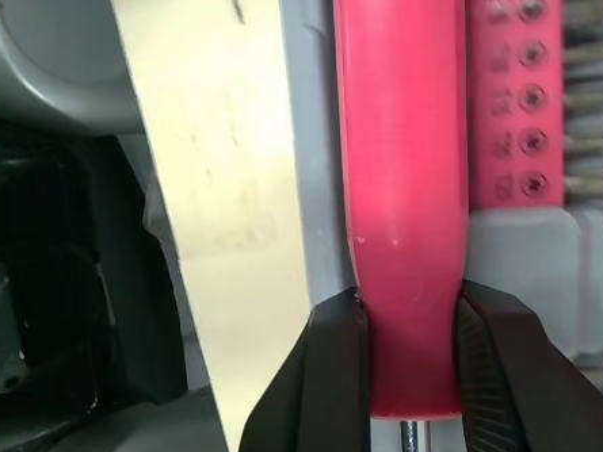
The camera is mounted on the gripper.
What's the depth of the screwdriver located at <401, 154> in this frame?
The depth is 3.1in.
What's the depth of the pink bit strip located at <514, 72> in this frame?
The depth is 3.8in.
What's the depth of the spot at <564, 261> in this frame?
The depth is 3.8in.
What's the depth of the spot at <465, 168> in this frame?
The depth is 3.3in.
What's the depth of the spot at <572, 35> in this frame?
The depth is 3.7in.
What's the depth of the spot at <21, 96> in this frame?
The depth is 9.0in.
